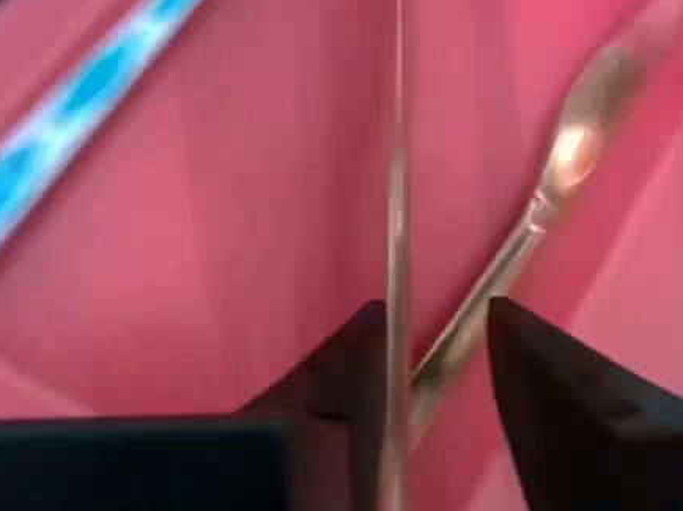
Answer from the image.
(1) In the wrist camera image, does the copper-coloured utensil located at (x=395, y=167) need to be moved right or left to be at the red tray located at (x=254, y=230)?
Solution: left
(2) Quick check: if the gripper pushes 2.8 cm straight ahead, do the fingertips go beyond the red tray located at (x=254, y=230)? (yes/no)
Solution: No
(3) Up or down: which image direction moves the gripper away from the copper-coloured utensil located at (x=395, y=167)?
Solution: down
